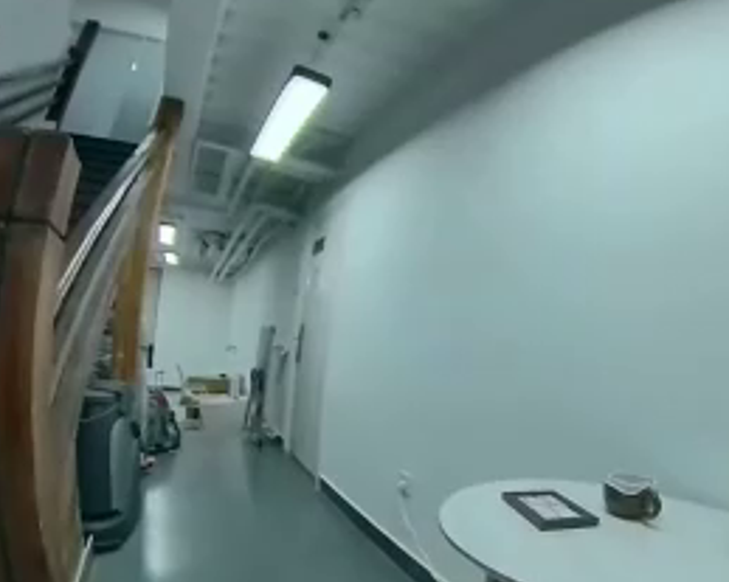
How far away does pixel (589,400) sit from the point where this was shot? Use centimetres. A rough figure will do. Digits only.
99
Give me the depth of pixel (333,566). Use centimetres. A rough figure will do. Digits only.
173
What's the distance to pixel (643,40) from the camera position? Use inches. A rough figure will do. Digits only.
44
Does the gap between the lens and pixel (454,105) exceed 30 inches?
Yes.
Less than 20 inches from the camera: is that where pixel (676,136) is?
No.
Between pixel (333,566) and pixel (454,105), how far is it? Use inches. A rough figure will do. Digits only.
90
